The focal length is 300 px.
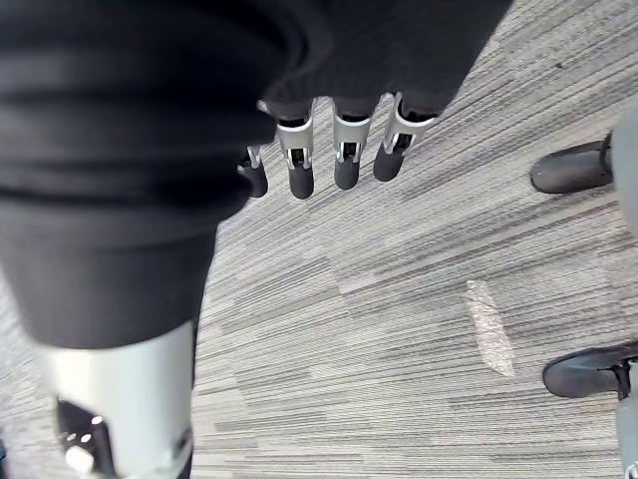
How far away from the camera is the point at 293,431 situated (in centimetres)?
83.6

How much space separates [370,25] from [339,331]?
70.9cm

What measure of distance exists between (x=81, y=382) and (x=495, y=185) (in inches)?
23.29

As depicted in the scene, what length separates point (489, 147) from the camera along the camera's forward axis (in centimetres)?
51.1

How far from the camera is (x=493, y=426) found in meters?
0.555

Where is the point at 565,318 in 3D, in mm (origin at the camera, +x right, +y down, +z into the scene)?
(406, 111, 481)

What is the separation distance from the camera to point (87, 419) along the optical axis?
71mm

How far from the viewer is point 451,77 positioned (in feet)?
0.234

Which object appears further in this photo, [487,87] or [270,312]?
[270,312]

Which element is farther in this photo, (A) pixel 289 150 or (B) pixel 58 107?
(A) pixel 289 150

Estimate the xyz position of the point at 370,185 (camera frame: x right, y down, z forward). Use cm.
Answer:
(12.3, -13.5, 63.3)

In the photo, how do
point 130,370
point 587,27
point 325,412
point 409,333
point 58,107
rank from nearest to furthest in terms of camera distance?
point 58,107 < point 130,370 < point 587,27 < point 409,333 < point 325,412

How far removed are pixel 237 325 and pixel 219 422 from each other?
14.88 inches

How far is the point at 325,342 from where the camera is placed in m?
0.744

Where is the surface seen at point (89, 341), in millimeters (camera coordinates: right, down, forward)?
(-44, 18, 60)

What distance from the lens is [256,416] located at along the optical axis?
0.911 m

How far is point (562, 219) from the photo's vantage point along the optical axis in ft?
1.539

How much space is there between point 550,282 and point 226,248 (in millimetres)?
770

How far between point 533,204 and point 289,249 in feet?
1.671

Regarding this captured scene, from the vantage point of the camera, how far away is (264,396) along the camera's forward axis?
88.5 cm

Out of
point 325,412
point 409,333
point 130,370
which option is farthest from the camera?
point 325,412

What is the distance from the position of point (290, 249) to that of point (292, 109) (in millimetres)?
676

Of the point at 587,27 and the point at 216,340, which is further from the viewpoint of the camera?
the point at 216,340
